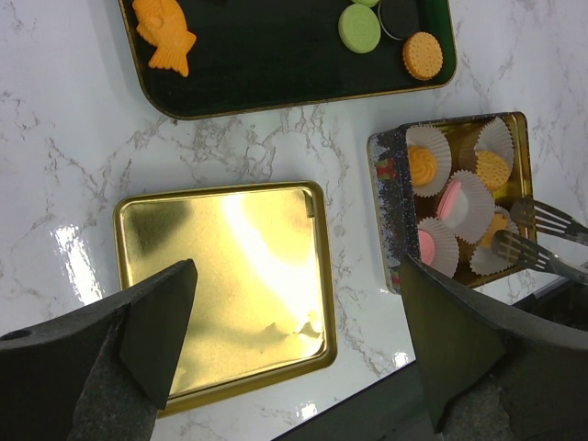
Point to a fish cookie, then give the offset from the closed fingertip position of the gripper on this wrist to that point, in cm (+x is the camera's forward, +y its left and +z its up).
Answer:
(166, 38), offset (11.6, 9.7, 15.6)

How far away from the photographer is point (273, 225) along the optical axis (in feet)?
1.056

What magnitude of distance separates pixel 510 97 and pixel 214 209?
1.296 feet

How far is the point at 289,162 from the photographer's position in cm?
32.9

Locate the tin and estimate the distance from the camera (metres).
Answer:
(386,184), 0.344 metres

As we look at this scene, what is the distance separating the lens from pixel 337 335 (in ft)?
1.172

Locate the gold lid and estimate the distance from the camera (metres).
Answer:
(221, 286), 0.306 metres

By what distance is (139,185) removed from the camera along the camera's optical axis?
27.8 centimetres

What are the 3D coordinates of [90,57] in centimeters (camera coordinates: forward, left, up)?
(26.1, 15.3, 12.1)

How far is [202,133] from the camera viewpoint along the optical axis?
296mm

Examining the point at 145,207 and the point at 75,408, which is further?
the point at 145,207

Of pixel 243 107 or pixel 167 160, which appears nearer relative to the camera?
pixel 167 160

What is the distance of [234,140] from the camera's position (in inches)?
12.10

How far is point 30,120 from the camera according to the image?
248 millimetres

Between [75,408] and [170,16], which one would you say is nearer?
[75,408]

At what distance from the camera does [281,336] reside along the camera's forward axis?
12.98 inches

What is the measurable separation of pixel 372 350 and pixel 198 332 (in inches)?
7.21

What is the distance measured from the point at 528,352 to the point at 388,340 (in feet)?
1.116

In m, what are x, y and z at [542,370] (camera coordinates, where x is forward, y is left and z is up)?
(0.061, -0.041, -0.025)

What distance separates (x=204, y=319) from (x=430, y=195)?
24.2 centimetres
